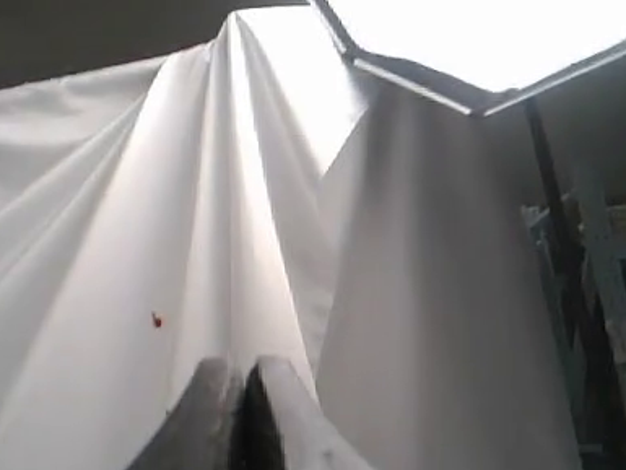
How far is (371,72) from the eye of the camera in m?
0.942

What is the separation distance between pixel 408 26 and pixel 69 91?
457 mm

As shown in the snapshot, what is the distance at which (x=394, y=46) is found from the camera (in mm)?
884

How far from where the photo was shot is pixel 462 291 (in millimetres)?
951

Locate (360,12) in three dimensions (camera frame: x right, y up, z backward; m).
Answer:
(0.051, 0.246, -0.900)

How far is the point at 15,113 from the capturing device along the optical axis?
1.034 m

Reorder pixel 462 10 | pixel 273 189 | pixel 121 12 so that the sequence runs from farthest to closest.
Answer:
pixel 121 12, pixel 273 189, pixel 462 10

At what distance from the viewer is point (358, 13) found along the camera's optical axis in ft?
2.969

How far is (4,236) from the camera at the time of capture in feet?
3.241

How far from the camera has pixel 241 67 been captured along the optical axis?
91.0 cm

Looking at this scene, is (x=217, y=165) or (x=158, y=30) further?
(x=158, y=30)

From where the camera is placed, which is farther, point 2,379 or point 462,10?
point 2,379

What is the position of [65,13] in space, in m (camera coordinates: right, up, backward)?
(-1.047, 0.940, -3.331)

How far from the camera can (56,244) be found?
37.53 inches

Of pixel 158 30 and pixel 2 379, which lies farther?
pixel 158 30

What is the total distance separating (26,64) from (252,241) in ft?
10.129

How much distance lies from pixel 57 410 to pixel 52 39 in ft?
9.399

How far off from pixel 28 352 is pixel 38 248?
0.126 m

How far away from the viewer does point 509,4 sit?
2.388 ft

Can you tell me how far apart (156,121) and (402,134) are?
0.973 ft

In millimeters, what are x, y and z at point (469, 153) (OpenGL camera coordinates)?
(188, 99, -1003)

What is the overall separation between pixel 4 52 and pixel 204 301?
10.099 ft

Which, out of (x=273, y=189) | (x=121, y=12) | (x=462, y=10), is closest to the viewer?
(x=462, y=10)
